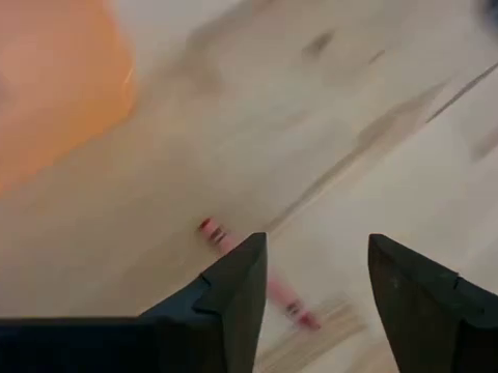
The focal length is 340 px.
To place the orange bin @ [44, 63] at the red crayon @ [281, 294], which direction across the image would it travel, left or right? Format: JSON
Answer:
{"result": "right"}
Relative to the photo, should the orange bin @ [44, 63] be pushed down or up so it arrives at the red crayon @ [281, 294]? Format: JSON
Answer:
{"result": "down"}
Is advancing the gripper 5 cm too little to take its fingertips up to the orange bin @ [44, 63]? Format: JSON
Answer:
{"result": true}
